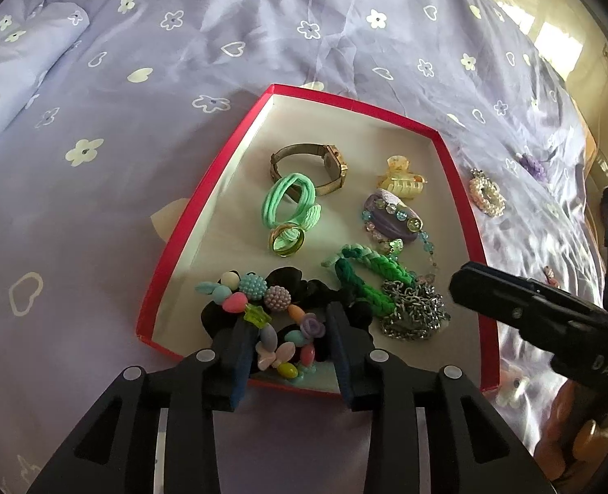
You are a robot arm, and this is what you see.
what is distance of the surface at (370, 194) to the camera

0.207 m

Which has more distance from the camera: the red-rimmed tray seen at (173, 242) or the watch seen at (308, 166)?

the watch

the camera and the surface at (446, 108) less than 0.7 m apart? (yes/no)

yes

